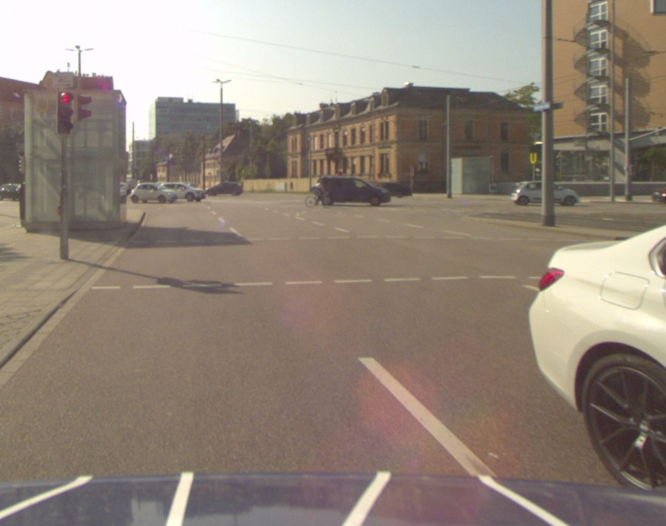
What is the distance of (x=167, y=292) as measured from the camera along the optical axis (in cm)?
824

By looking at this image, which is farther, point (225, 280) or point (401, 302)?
point (225, 280)

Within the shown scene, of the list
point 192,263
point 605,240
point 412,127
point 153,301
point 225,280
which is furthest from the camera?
point 412,127

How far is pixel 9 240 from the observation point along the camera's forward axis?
1426cm

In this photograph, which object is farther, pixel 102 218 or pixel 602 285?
pixel 102 218

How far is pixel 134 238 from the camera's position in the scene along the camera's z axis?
50.2ft

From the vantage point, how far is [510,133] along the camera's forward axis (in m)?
83.7

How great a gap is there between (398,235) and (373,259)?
216 inches

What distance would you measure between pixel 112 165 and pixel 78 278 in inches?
307

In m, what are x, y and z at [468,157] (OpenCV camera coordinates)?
(14.20, -12.07, 70.17)

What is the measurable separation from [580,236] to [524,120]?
86255 millimetres

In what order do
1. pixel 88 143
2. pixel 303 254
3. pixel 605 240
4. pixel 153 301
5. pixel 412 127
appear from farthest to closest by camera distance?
pixel 412 127 > pixel 88 143 > pixel 303 254 > pixel 153 301 > pixel 605 240

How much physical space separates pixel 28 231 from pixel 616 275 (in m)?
15.6

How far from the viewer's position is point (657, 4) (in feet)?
40.5

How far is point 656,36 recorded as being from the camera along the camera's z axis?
7810 centimetres

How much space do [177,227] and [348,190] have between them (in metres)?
20.0

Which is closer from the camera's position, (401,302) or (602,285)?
(602,285)

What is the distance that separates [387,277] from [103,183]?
12546 mm

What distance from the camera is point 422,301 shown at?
811 cm

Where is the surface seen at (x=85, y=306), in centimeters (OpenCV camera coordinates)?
(-327, 61, 725)

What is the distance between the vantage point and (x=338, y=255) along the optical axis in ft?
39.8

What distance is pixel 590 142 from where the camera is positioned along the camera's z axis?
3470 inches

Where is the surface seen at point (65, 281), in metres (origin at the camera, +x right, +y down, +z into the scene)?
(-4.37, 0.36, 8.84)
